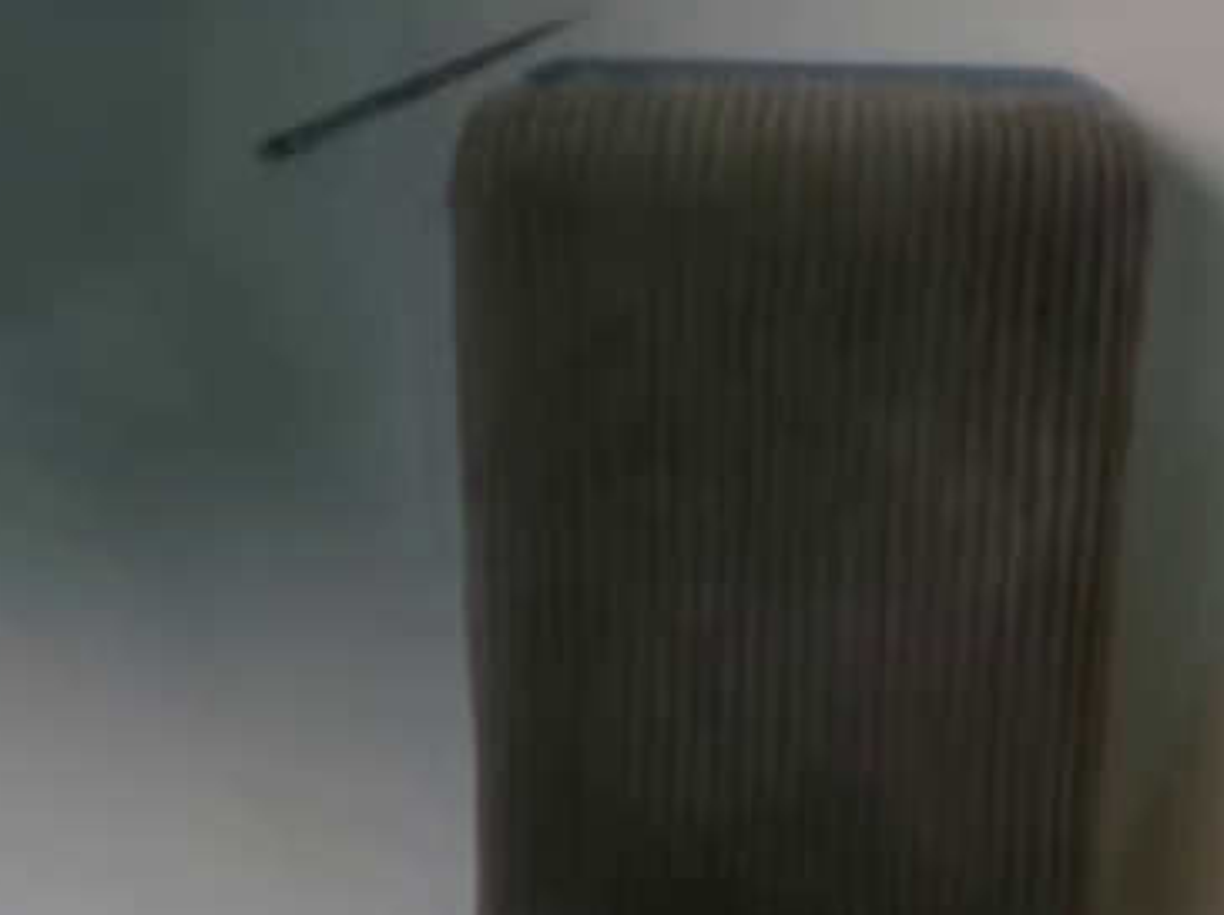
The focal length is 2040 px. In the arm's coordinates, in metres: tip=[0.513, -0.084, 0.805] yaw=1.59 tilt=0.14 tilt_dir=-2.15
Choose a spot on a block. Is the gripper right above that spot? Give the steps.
Block: at (803, 521)
Going straight down, the gripper lands at: (708, 360)
Gap right in the image ≈ 0.009 m
Gap up in the image ≈ -0.013 m
Image right, in the arm's axes = (cos(yaw), sin(yaw)) = (cos(1.59), sin(1.59)) = (-0.019, 1.000)
Image up, in the arm's axes = (-sin(yaw), cos(yaw)) = (-1.000, -0.019)
Move = gap right * image right + gap up * image up = 0.009 * (-0.019, 1.000) + (-0.013) * (-1.000, -0.019) = (0.013, 0.009) m
Goal = tip + move = (0.513, -0.084) + (0.013, 0.009) = (0.526, -0.075) m
Distance to move = sqrt(0.013^2 + 0.009^2) = 0.016 m
Lined up (within 0.02 m)? 0.016 < 0.02, so yes
